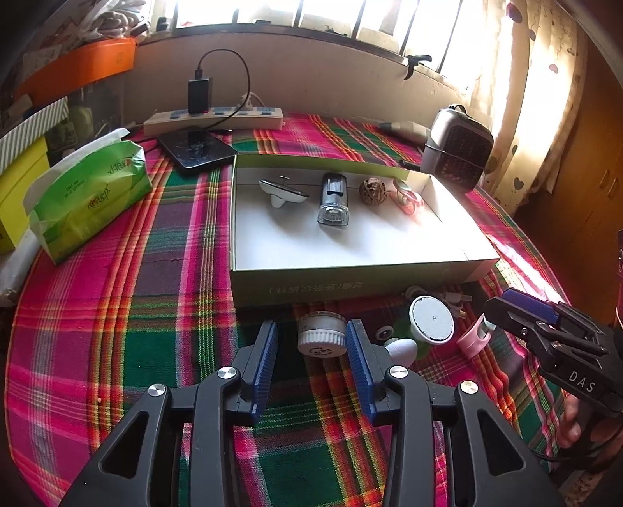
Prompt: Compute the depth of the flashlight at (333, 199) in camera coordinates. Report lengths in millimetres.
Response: 204 mm.

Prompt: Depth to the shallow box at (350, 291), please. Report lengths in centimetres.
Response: 15.3 cm.

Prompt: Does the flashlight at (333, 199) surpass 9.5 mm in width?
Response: Yes.

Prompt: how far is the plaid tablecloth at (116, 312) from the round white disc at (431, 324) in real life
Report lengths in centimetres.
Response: 20.3 cm.

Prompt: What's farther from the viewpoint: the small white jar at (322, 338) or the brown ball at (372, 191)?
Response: The brown ball.

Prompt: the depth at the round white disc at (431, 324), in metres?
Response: 0.126 m.

